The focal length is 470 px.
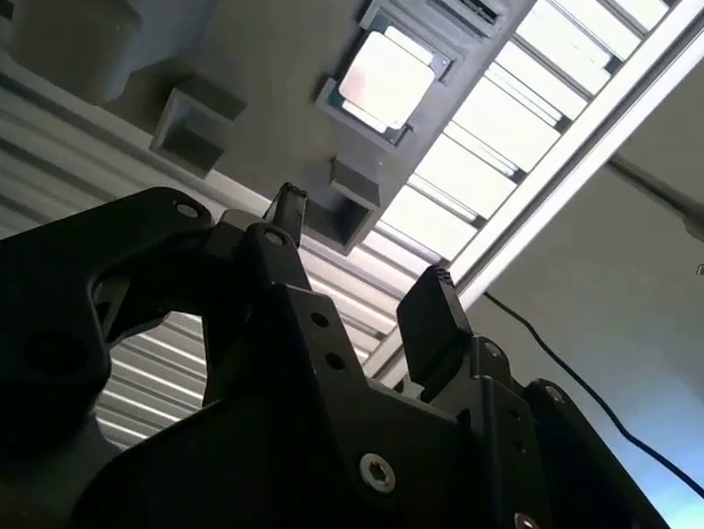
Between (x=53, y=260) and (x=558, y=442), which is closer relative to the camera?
(x=53, y=260)

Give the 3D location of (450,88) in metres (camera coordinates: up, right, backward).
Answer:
(0.101, 0.057, -0.267)

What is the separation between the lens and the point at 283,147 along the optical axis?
0.29 metres

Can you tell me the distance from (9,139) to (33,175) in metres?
0.03

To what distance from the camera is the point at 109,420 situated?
1.383 feet

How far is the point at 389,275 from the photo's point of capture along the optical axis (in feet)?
1.13

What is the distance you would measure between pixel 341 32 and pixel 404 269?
6.45 inches

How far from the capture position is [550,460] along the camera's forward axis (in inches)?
3.93

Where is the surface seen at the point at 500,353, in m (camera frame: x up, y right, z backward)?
(-0.023, 0.038, -0.120)

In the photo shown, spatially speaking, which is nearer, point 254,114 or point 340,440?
point 340,440

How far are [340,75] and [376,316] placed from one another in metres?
0.18

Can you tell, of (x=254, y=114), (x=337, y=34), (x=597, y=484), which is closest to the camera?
(x=597, y=484)

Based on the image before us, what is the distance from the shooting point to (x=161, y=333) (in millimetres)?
370

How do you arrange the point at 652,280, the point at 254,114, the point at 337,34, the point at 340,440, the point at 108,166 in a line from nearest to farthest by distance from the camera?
the point at 340,440
the point at 337,34
the point at 254,114
the point at 108,166
the point at 652,280

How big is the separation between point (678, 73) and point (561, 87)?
67 millimetres

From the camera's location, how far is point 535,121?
0.29 metres

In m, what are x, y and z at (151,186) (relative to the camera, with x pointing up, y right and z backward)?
(0.052, -0.133, -0.305)

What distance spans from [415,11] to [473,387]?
0.722 feet

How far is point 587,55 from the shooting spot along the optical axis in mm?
267

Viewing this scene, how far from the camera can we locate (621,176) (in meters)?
0.56

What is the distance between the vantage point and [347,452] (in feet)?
0.20

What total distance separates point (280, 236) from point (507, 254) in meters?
0.25

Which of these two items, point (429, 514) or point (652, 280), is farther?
point (652, 280)
